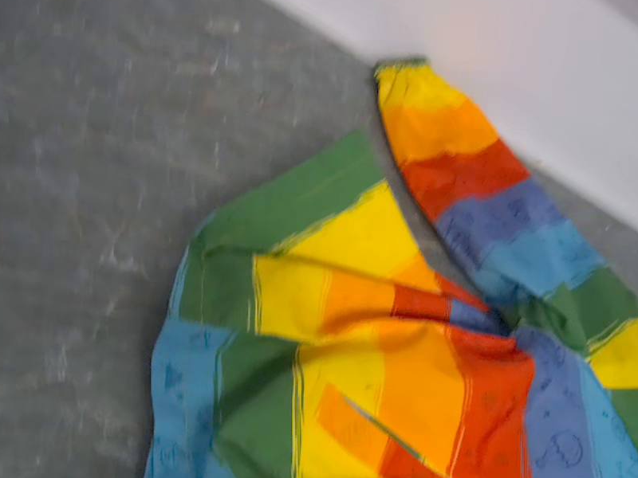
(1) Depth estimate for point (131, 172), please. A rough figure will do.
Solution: Approximately 37 centimetres.
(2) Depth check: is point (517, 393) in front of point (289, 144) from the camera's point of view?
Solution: Yes
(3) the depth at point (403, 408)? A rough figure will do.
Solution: Approximately 36 centimetres.
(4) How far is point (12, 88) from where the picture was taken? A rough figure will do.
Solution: I'd estimate 36 centimetres.
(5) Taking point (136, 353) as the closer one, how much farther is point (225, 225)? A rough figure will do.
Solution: Point (225, 225) is 5 centimetres farther back.
